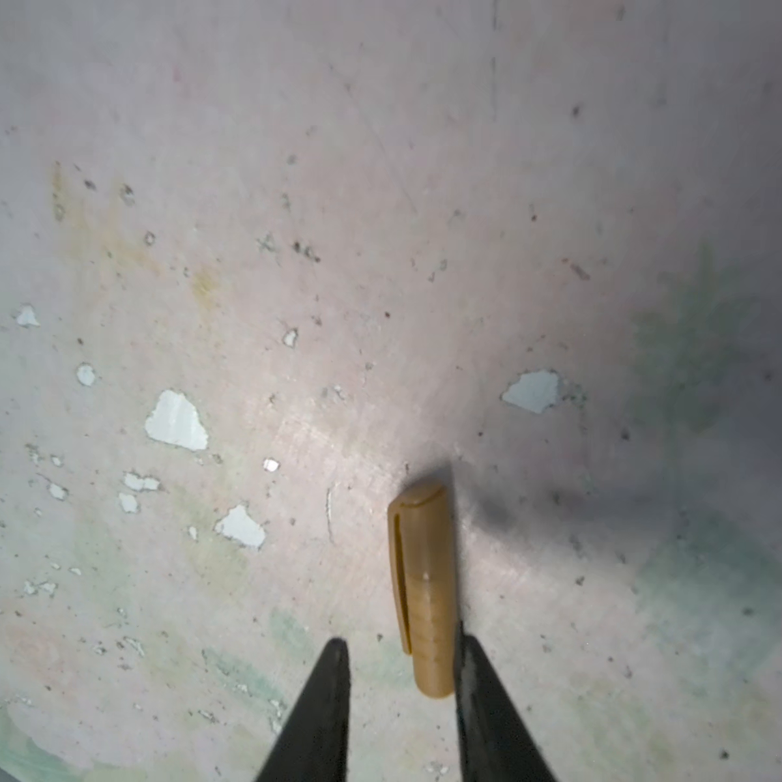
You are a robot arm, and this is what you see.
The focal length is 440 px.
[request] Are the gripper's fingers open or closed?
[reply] Open
[request] To get the tool pointing straight at the gold pen cap at (423, 575), which way do I go and by how much (centimeters)?
[reply] 0.8 to the right / 0.3 up
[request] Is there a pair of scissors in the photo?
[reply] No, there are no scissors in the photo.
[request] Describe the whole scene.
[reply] A tan or gold pen cap with a side clip lies on a worn, pale surface. The surface has chipped patches, dark specks and faint green and yellow stains. Two dark gripper fingertips reach in from the bottom edge.
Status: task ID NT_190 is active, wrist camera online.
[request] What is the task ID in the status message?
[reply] NT_190
